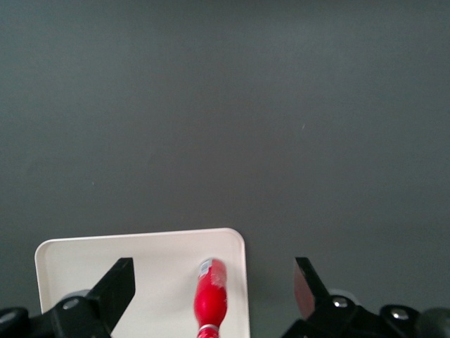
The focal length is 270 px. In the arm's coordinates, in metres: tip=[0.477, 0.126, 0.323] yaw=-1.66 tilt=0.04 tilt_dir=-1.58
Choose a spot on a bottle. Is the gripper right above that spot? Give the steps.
Bottle: pixel (211, 303)
Spot straight below the gripper: (215, 176)
Gap right in the picture: about -0.009 m
Gap up in the picture: about -0.156 m
Picture right, in the arm's axes = (cos(yaw), sin(yaw)) = (cos(-1.66), sin(-1.66)) = (-0.089, -0.996)
Picture up, in the arm's axes = (-sin(yaw), cos(yaw)) = (0.996, -0.089)
Move = gap right * picture right + gap up * picture up = -0.009 * (-0.089, -0.996) + (-0.156) * (0.996, -0.089) = (-0.155, 0.023) m
Goal = tip + move = (0.477, 0.126) + (-0.155, 0.023) = (0.322, 0.149) m
Length of the move = sqrt((-0.155)^2 + 0.023^2) = 0.157 m
Lined up (within 0.02 m)? 0.157 >= 0.02, so no
